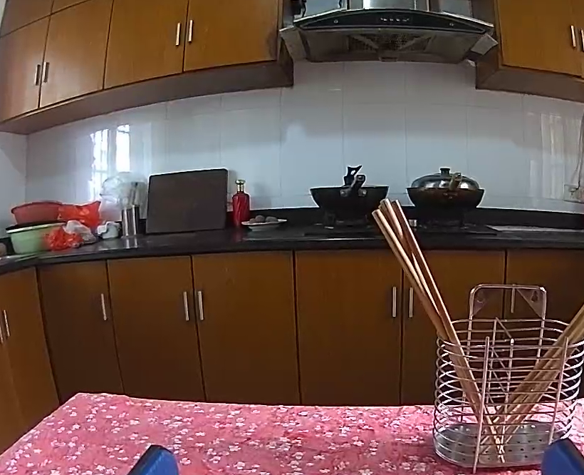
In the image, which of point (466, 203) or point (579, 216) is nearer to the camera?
point (466, 203)

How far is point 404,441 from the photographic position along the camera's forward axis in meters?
0.412

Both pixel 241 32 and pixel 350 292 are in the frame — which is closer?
pixel 350 292

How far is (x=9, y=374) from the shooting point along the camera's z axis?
1418 millimetres

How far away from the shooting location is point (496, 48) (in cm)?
158.7

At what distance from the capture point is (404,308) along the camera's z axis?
1476mm

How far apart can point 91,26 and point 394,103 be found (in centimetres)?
151.0

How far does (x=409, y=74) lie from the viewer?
1.969 m

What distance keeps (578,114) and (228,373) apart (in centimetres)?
205.9

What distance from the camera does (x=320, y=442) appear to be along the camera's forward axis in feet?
1.389

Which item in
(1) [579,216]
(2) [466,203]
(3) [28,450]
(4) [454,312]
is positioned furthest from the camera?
(1) [579,216]

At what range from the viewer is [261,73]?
183.0 cm

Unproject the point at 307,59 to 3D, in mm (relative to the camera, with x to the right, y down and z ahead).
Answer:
(47, -856, 1993)

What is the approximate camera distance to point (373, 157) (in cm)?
201.3

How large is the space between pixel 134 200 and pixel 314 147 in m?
0.920

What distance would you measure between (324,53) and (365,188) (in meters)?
0.742

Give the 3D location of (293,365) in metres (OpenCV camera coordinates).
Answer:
(-0.001, 0.459, 1.547)

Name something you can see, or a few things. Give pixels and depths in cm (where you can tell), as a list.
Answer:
- stove (444,227)
- dark kitchen counter (219,242): 157.7 cm
- metal wire utensil holder (503,390)
